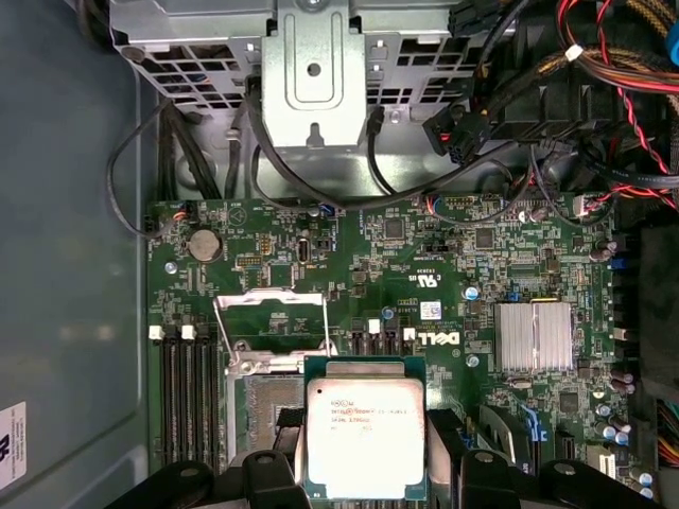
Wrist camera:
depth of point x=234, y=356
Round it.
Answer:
~26 cm
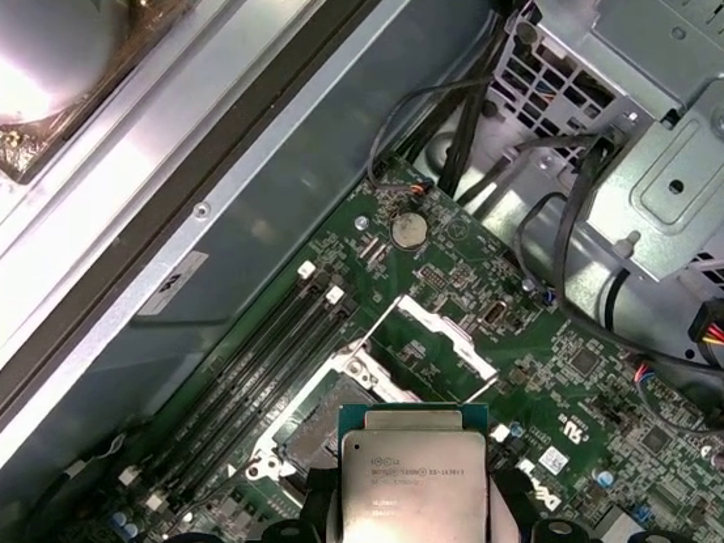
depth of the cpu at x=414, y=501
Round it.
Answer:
~14 cm
